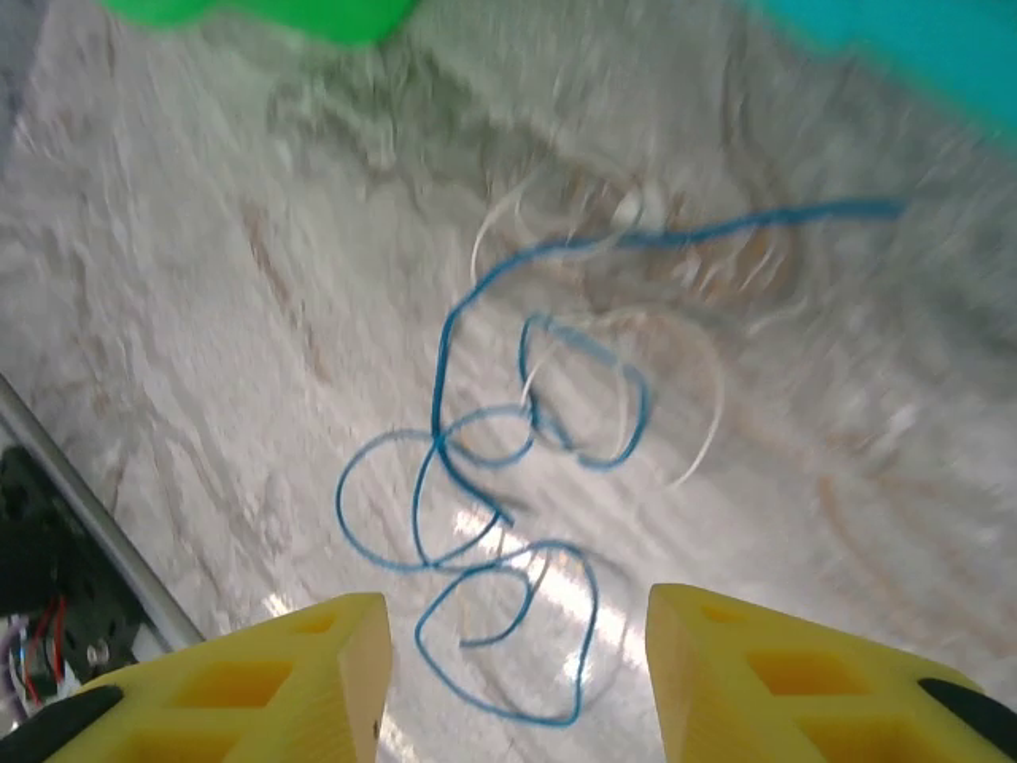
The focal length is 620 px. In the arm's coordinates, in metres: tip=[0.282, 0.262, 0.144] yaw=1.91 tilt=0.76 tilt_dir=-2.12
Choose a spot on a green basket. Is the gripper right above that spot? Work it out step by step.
Green basket: at (347, 23)
Spot straight below the gripper: (715, 530)
Gap right in the picture ≈ -0.132 m
Gap up in the picture ≈ 0.209 m
Picture right, in the arm's axes = (cos(yaw), sin(yaw)) = (cos(1.91), sin(1.91)) = (-0.333, 0.943)
Picture up, in the arm's axes = (-sin(yaw), cos(yaw)) = (-0.943, -0.333)
Move = gap right × picture right + gap up × picture up = -0.132 × (-0.333, 0.943) + 0.209 × (-0.943, -0.333) = (-0.153, -0.194) m
New position = tip + move = (0.282, 0.262) + (-0.153, -0.194) = (0.129, 0.068) m
Length of the move = √((-0.153)² + (-0.194)²) = 0.247 m
Lined up (within 0.02 m)? 0.247 ≥ 0.02, so no
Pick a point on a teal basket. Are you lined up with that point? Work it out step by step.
Teal basket: at (947, 46)
Spot straight below the gripper: (715, 530)
Gap right in the picture ≈ 0.073 m
Gap up in the picture ≈ 0.135 m
Picture right, in the arm's axes = (cos(yaw), sin(yaw)) = (cos(1.91), sin(1.91)) = (-0.333, 0.943)
Picture up, in the arm's axes = (-sin(yaw), cos(yaw)) = (-0.943, -0.333)
Move = gap right × picture right + gap up × picture up = 0.073 × (-0.333, 0.943) + 0.135 × (-0.943, -0.333) = (-0.152, 0.024) m
New position = tip + move = (0.282, 0.262) + (-0.152, 0.024) = (0.130, 0.286) m
Length of the move = √((-0.152)² + 0.024²) = 0.154 m
Lined up (within 0.02 m)? 0.154 ≥ 0.02, so no
